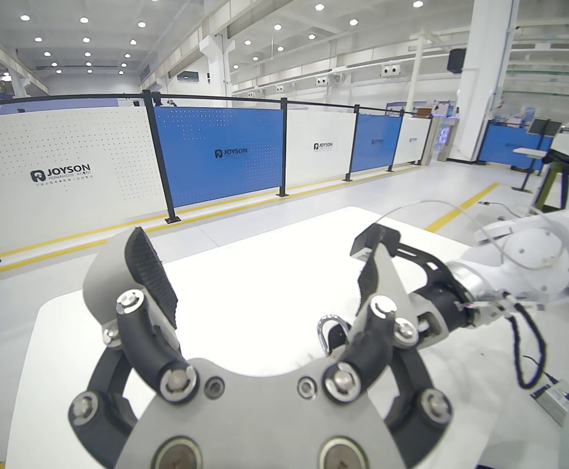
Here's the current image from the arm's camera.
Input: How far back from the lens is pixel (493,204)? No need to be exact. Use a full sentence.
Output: The z-distance from the camera to pixel (493,204) is 2.96 m.
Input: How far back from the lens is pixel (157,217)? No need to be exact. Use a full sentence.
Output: The z-distance from the camera to pixel (157,217) is 2.05 m.
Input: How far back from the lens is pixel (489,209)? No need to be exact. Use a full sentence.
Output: The z-distance from the camera to pixel (489,209) is 2.82 m.
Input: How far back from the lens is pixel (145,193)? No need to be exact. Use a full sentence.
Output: The z-distance from the camera to pixel (145,193) is 1.89 m.
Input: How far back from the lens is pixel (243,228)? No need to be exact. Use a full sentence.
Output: The z-distance from the camera to pixel (243,228) is 2.02 m.
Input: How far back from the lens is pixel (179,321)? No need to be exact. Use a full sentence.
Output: The z-distance from the camera to pixel (179,321) is 0.37 m.
